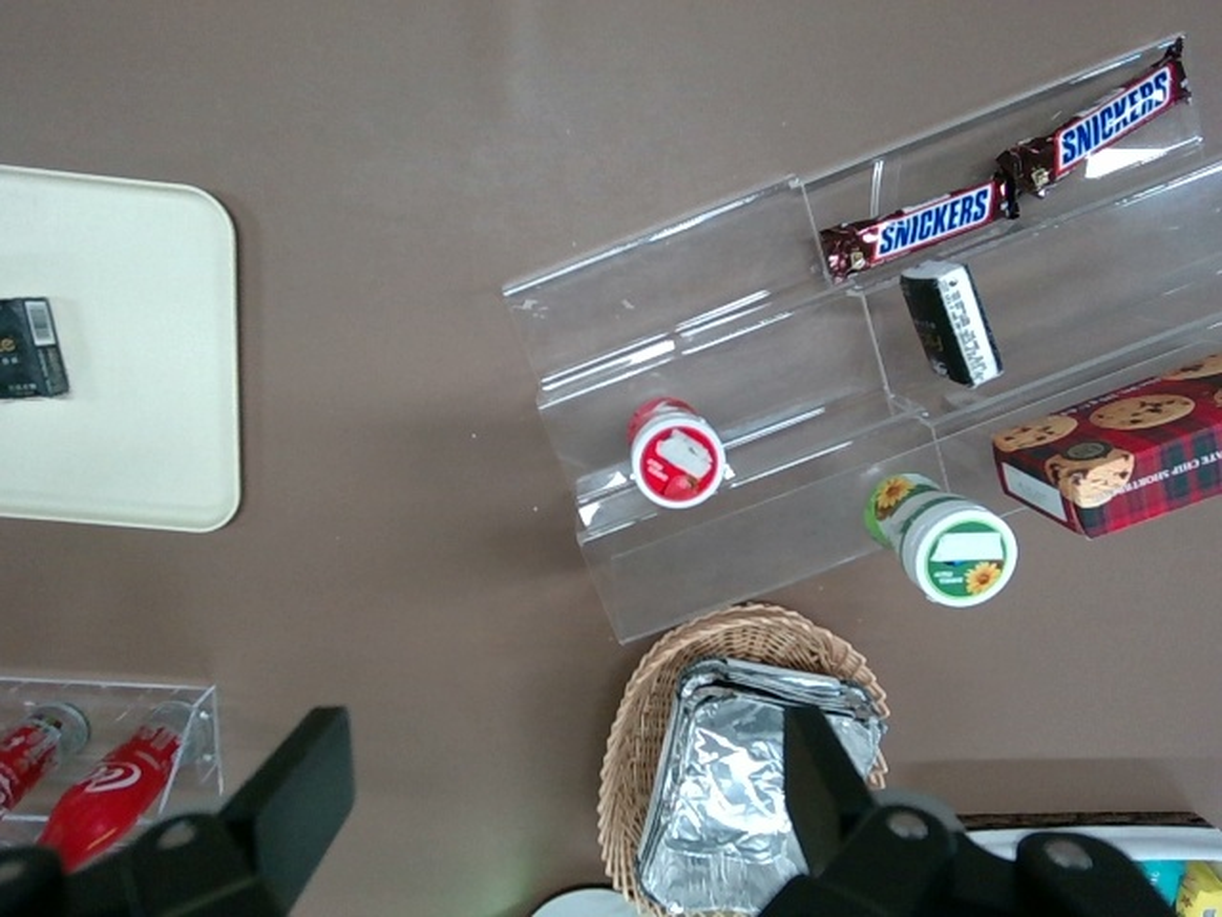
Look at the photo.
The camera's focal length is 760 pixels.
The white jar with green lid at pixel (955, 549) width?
approx. 4.6cm
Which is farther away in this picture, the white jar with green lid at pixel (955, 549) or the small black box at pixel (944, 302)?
the small black box
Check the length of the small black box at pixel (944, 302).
approx. 7.7cm
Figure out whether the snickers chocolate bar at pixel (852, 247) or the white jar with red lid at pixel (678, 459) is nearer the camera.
the white jar with red lid
